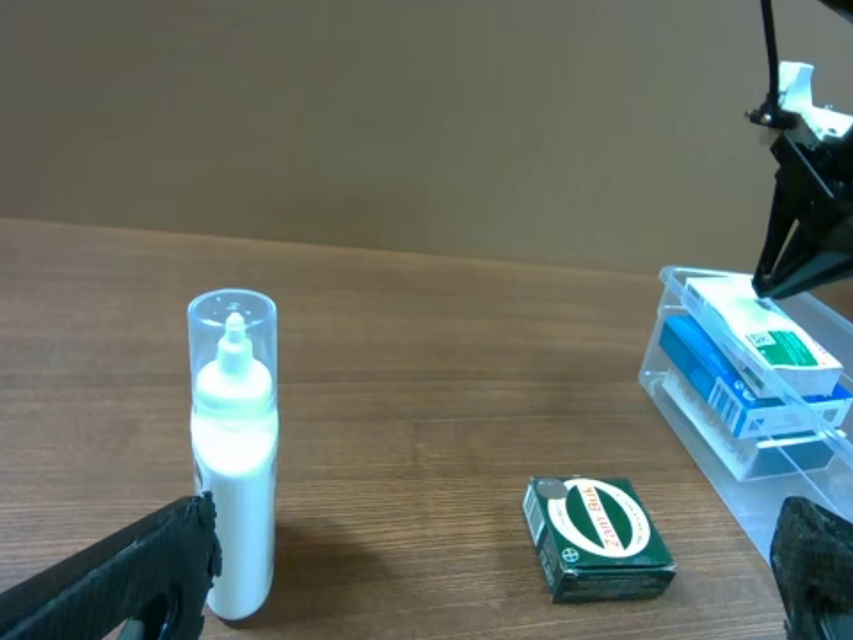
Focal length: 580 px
<question>left/right distance from the fingertips to the dark green box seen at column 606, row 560</question>
<answer>53mm right.</answer>
<question>Teleop check: in the wrist view, should I jog up or down to line up with the dark green box, and how far?</question>
<answer>158mm down.</answer>
